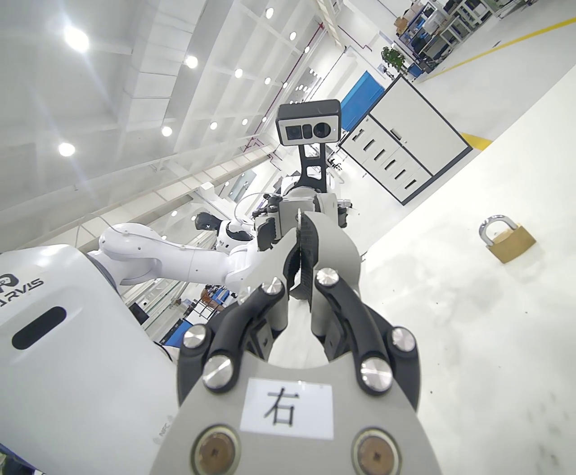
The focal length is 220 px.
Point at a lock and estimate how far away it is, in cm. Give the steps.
Position in the image: (506, 240)
Edges: (490, 251), (517, 224)
Span in pixels = sqrt((517 - 490)**2 + (251 - 224)**2) = 38 px
True span ~ 4.2 cm
Depth = focal length * true span / span in pixels = 220 * 4.2 / 38 = 24.3 cm
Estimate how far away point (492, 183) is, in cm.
37.0
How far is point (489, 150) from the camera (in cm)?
43.1
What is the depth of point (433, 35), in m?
4.402
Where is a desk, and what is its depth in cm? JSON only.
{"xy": [450, 315], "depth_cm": 28.0}
